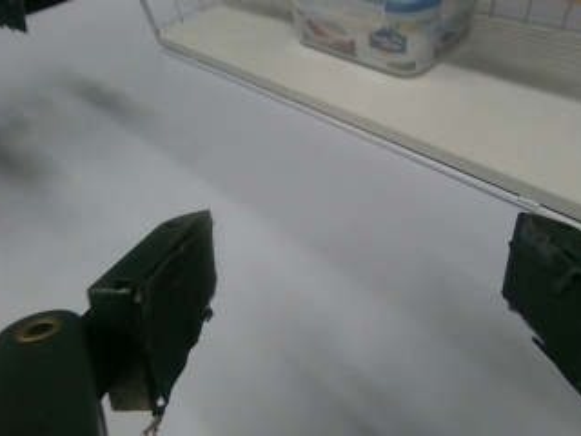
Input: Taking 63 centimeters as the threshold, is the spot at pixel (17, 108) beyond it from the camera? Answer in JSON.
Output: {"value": false}
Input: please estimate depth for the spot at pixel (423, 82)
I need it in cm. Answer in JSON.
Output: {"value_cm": 24.5}
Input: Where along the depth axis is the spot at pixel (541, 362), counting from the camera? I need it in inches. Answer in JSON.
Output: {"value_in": 5.5}
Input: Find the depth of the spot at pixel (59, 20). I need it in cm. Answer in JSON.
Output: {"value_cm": 47.2}
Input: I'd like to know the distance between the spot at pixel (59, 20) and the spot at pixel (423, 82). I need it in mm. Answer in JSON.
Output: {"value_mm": 440}
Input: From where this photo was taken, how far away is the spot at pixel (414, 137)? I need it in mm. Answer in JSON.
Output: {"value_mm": 214}
